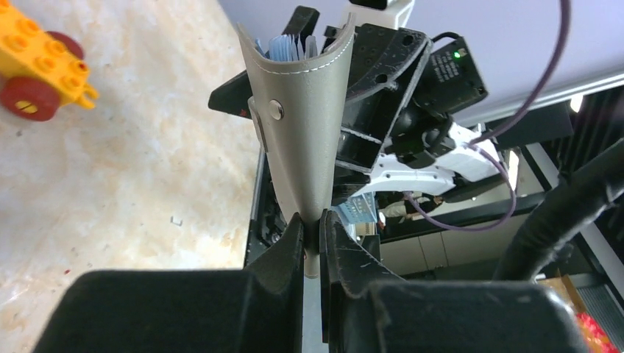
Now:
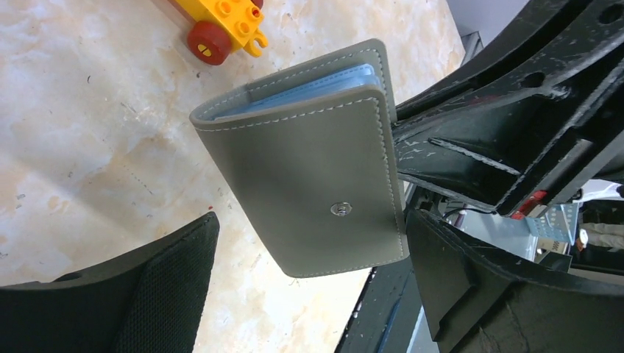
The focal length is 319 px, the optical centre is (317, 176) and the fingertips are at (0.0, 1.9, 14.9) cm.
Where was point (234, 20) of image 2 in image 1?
[60, 75]
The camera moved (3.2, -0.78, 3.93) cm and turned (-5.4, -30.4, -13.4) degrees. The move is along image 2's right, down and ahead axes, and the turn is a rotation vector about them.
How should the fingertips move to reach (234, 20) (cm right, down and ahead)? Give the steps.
In image 1: (60, 75)
Lens distortion: small
Corrected for the turn = (60, 75) rotated by (5.4, 30.4, 13.4) degrees = (290, 35)
Shift in x = 290 - 234 = 56 px
Pixels from centre = 290 - 317 = -27 px
Depth = (focal length · move right - pixels from centre · move ahead) / shift = (319 · 3.2 - (-27) · 3.93) / 56 = (1020.8 - (-106.11)) / 56 = 1126.91 / 56 = 20.1 cm
Right of the camera = (x - centre x) · depth / focal length = (234 - 317) · 20.1 / 319 = -5.2 cm
Down from the camera = (y - centre y) · depth / focal length = (20 - 176) · 20.1 / 319 = -9.8 cm
Offset = (right, down, depth) - fingertips = (-5.2, -9.8, 20.1) - (0.0, 1.9, 14.9) = (-5.2, -11.7, 5.2) cm
Is that point where the fingertips would close? no
